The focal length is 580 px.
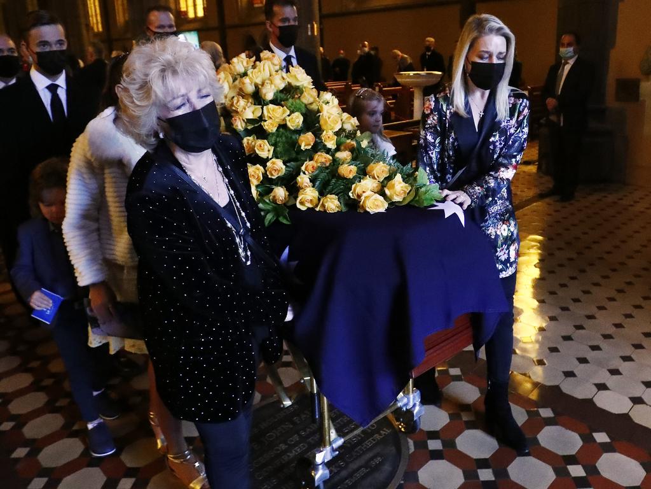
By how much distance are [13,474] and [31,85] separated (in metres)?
1.98

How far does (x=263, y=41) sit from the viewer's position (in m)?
4.50

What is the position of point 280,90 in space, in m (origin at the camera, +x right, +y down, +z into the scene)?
(-0.16, -0.55, 2.09)

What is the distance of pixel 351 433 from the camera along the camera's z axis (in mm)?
2412

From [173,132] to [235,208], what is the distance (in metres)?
0.29

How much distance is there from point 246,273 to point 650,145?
6954mm

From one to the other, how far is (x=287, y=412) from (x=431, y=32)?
15656 mm

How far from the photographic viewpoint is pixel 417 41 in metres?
17.0

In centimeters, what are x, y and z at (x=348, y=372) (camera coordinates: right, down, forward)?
(8, 42, 190)

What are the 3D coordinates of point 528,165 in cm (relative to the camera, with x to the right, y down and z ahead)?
(305, -119, 868)

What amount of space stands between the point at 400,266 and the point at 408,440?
1369 mm

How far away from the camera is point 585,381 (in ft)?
10.6

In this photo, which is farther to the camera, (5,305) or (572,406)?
(5,305)

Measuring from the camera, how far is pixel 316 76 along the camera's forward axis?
153 inches

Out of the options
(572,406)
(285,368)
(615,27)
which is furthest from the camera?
(615,27)

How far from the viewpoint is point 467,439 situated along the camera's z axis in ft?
9.14

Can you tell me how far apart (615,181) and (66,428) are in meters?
6.96

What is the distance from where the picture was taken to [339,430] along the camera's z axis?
278 cm

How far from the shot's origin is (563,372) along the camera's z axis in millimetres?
3340

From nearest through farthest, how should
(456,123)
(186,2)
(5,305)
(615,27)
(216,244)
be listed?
(216,244) → (456,123) → (5,305) → (615,27) → (186,2)

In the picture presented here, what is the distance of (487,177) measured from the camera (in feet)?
7.57

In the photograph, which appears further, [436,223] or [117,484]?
[117,484]

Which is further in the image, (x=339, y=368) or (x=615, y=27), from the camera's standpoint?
(x=615, y=27)
